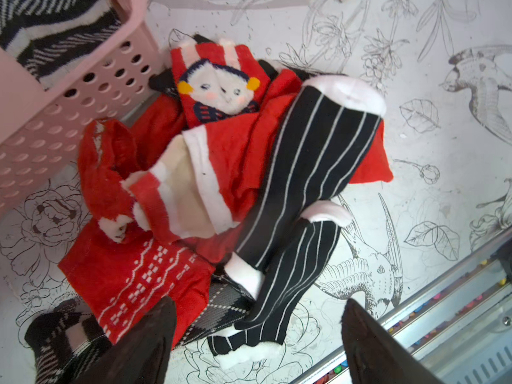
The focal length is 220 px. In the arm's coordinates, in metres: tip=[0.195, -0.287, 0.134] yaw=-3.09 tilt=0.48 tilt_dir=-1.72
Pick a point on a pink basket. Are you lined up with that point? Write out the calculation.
Pink basket: pixel (25, 124)
Where the gripper would land: (250, 262)
Error right in the picture ≈ -0.130 m
Error up in the picture ≈ 0.085 m
Picture right, in the arm's axes = (cos(yaw), sin(yaw)) = (cos(-3.09), sin(-3.09)) = (-0.999, -0.052)
Picture up, in the arm's axes = (-sin(yaw), cos(yaw)) = (0.052, -0.999)
Move = error right × picture right + error up × picture up = -0.130 × (-0.999, -0.052) + 0.085 × (0.052, -0.999) = (0.134, -0.078) m
Target = tip + move = (0.195, -0.287) + (0.134, -0.078) = (0.329, -0.365) m
Distance to move = √(0.134² + (-0.078)²) = 0.155 m
Lined up (within 0.02 m)? 0.155 ≥ 0.02, so no
